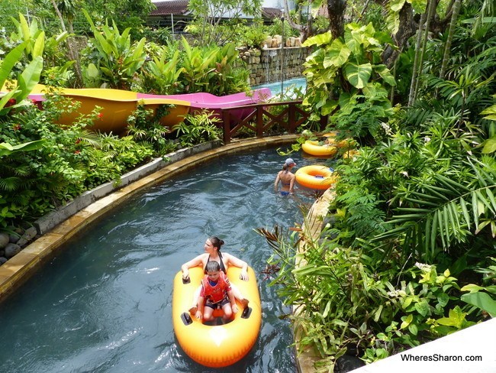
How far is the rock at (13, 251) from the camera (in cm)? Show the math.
Edge pixels: (4, 256), (19, 245)
True size ≈ 24.2 cm
Size in pixels = √((19 - 4)² + (256 - 245)²) = 19 px
Focal length ≈ 340 px
Depth = focal length × true size / size in pixels = 340 × 24.2 / 19 = 433.1 cm
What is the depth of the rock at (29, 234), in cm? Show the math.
Edge pixels: (22, 237), (35, 227)
True size ≈ 24.0 cm
Size in pixels = √((35 - 22)² + (237 - 227)²) = 16 px
Depth = focal length × true size / size in pixels = 340 × 24.0 / 16 = 510.0 cm
